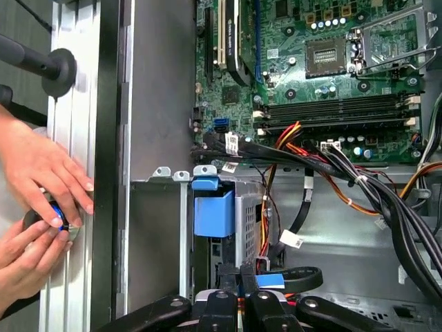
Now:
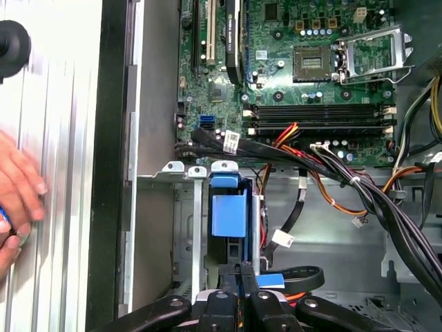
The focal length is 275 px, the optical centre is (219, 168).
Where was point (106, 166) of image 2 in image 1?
[104, 173]
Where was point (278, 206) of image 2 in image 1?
[293, 206]
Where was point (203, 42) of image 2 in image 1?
[215, 47]
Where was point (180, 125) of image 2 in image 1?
[196, 129]
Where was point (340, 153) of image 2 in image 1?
[356, 149]
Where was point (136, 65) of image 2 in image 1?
[128, 82]
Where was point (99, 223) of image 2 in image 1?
[99, 222]
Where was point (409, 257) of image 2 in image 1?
[409, 263]
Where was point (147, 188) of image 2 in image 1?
[158, 190]
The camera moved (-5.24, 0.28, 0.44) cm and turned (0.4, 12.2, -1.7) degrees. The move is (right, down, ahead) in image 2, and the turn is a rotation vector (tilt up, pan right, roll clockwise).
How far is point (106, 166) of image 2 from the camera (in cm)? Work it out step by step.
In image 1: (104, 173)
Lens distortion: small
Without the rotation = (104, 173) rotated by (-0.4, -12.2, 1.7) degrees = (27, 171)
Parallax in x = 27 - 106 = -79 px
Pixels from centre = 27 - 219 = -192 px
Depth = (focal length * move right - pixels from centre * move ahead) / parallax = (275 * (-5.24) - (-192) * 0.44) / (-79) = (-1441 - (-84.48)) / (-79) = -1356.52 / (-79) = 17.2 cm
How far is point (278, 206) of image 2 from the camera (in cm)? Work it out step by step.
In image 1: (293, 206)
Lens distortion: small
Without the rotation = (293, 206) rotated by (-0.4, -12.2, 1.7) degrees = (232, 208)
Parallax in x = 232 - 278 = -46 px
Pixels from centre = 232 - 219 = 13 px
Depth = (focal length * move right - pixels from centre * move ahead) / parallax = (275 * (-5.24) - 13 * 0.44) / (-46) = (-1441 - 5.72) / (-46) = -1446.72 / (-46) = 31.5 cm
